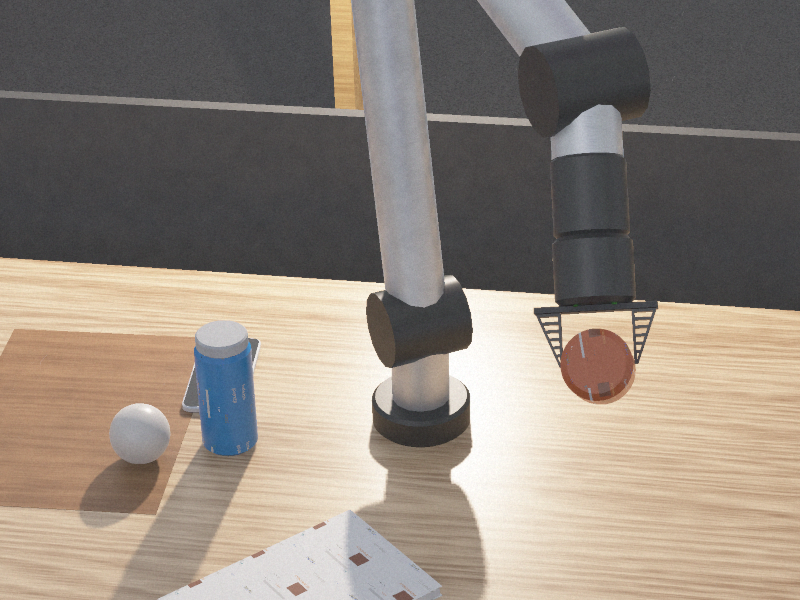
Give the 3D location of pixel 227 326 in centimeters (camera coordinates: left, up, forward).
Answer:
(18.7, -2.9, 229.7)

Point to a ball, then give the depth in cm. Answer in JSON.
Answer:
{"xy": [139, 433], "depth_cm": 229.0}

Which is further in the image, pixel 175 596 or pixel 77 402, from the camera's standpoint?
pixel 77 402

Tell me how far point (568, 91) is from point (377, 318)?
0.52 meters

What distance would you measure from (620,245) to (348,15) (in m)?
2.08

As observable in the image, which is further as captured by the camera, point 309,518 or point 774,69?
point 774,69

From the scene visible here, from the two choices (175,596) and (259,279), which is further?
(259,279)

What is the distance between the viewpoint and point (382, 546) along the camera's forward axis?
2178mm

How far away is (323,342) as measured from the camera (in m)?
2.53

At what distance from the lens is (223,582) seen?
2.14 meters

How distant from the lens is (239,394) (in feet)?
7.54

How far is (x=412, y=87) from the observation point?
2.20m

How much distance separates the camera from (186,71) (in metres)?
5.00

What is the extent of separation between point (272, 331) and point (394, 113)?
0.45 meters

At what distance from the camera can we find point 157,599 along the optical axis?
211.8 cm

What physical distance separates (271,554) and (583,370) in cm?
48.6

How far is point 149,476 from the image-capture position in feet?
7.59

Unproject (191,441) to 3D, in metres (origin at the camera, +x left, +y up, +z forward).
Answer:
(0.233, -0.158, 2.367)
